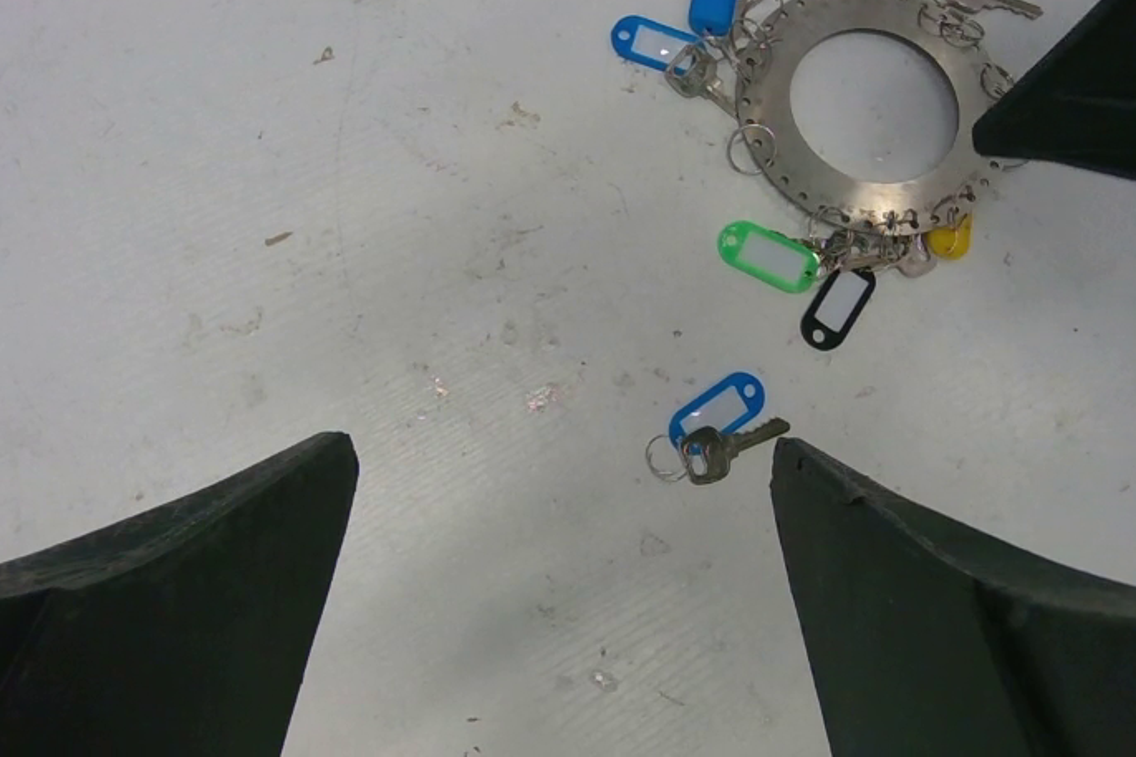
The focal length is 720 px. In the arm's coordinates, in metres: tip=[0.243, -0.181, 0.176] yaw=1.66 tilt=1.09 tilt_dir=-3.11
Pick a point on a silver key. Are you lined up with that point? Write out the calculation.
Silver key: pixel (719, 446)
Spot straight below the gripper: (537, 485)
Gap right in the picture: about 0.080 m
Gap up in the picture: about 0.018 m
Picture right, in the arm's axes = (cos(yaw), sin(yaw)) = (cos(1.66), sin(1.66)) = (-0.089, 0.996)
Picture up, in the arm's axes = (-sin(yaw), cos(yaw)) = (-0.996, -0.089)
Move = gap right * picture right + gap up * picture up = 0.080 * (-0.089, 0.996) + 0.018 * (-0.996, -0.089) = (-0.025, 0.078) m
Goal = tip + move = (0.243, -0.181) + (-0.025, 0.078) = (0.218, -0.103) m
Length of the move = sqrt((-0.025)^2 + 0.078^2) = 0.082 m
Lined up (within 0.02 m)? 0.082 >= 0.02, so no
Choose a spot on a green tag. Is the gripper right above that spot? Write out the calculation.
Green tag: pixel (757, 250)
Spot straight below the gripper: (537, 485)
Gap right in the picture: about 0.101 m
Gap up in the picture: about 0.110 m
Picture right, in the arm's axes = (cos(yaw), sin(yaw)) = (cos(1.66), sin(1.66)) = (-0.089, 0.996)
Picture up, in the arm's axes = (-sin(yaw), cos(yaw)) = (-0.996, -0.089)
Move = gap right * picture right + gap up * picture up = 0.101 * (-0.089, 0.996) + 0.110 * (-0.996, -0.089) = (-0.119, 0.091) m
Goal = tip + move = (0.243, -0.181) + (-0.119, 0.091) = (0.124, -0.090) m
Length of the move = sqrt((-0.119)^2 + 0.091^2) = 0.150 m
Lined up (within 0.02 m)? 0.150 >= 0.02, so no
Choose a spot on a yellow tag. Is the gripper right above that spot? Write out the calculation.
Yellow tag: pixel (948, 242)
Spot straight below the gripper: (537, 485)
Gap right in the picture: about 0.195 m
Gap up in the picture: about 0.118 m
Picture right, in the arm's axes = (cos(yaw), sin(yaw)) = (cos(1.66), sin(1.66)) = (-0.089, 0.996)
Picture up, in the arm's axes = (-sin(yaw), cos(yaw)) = (-0.996, -0.089)
Move = gap right * picture right + gap up * picture up = 0.195 * (-0.089, 0.996) + 0.118 * (-0.996, -0.089) = (-0.135, 0.184) m
Goal = tip + move = (0.243, -0.181) + (-0.135, 0.184) = (0.108, 0.003) m
Length of the move = sqrt((-0.135)^2 + 0.184^2) = 0.228 m
Lined up (within 0.02 m)? 0.228 >= 0.02, so no
